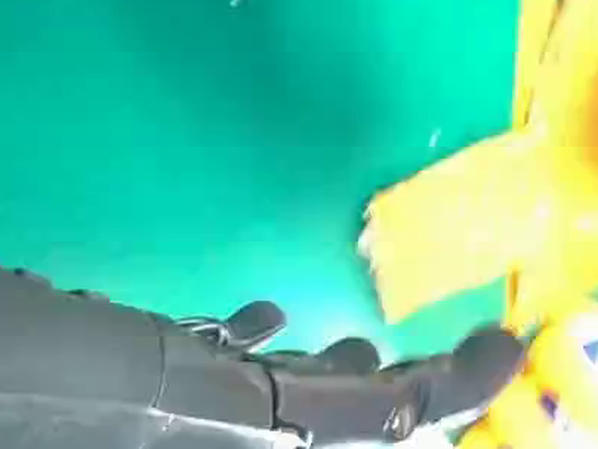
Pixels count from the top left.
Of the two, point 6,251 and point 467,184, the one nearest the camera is point 6,251.
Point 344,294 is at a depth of 16.0 in.
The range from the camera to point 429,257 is 16.2 in.
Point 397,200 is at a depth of 14.3 in.
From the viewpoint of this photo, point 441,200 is 14.8 in away.
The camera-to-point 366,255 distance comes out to 15.3 in.
